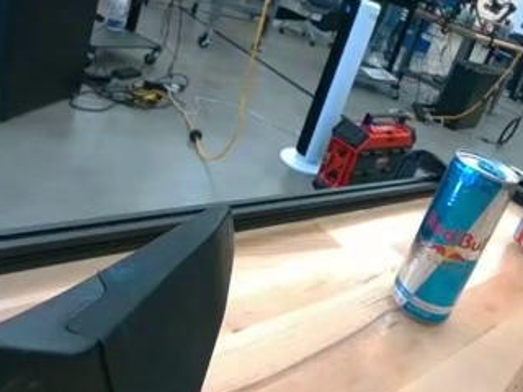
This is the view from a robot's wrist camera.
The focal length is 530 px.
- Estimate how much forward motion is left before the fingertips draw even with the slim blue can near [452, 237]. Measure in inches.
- 9.7 inches
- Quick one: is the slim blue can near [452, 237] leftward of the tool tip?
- no
